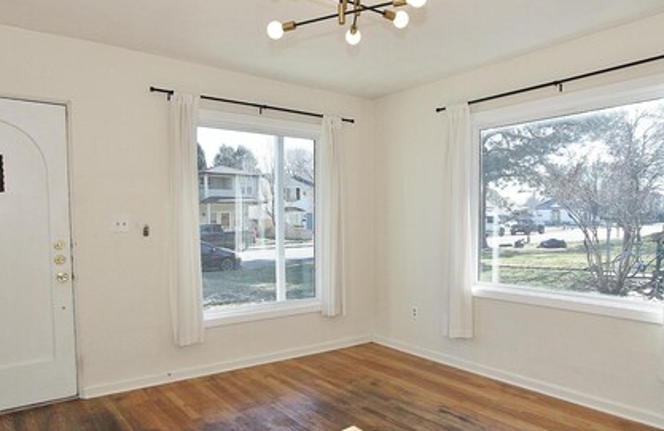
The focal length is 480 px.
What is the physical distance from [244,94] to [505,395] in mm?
3343

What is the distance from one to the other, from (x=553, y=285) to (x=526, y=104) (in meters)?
1.46

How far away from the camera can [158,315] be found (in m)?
3.90

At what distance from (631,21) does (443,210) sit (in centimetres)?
196

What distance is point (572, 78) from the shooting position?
3.52 m

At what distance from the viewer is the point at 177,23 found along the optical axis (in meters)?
3.30

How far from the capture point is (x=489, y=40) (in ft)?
11.6

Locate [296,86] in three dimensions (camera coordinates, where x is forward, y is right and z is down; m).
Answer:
(4.71, -0.33, -1.23)

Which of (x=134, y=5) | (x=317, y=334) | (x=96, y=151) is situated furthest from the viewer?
(x=317, y=334)

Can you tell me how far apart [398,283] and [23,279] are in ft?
10.8

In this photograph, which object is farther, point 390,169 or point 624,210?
point 390,169

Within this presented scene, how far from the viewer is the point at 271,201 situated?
4.67 meters

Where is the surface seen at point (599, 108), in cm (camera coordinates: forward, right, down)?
(345, 193, -76)

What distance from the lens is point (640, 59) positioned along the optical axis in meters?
3.17

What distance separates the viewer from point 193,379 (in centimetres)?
400

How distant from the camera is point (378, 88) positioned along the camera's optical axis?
4.83 metres

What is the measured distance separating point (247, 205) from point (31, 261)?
1771 millimetres

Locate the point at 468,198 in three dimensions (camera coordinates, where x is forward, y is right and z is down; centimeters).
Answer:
(419, 121, -15)

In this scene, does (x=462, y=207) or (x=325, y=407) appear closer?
(x=325, y=407)

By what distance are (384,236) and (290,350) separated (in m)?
1.57

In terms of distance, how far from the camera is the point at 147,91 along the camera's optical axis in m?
3.89

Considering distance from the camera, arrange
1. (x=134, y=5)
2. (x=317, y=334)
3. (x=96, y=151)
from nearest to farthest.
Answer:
(x=134, y=5) < (x=96, y=151) < (x=317, y=334)
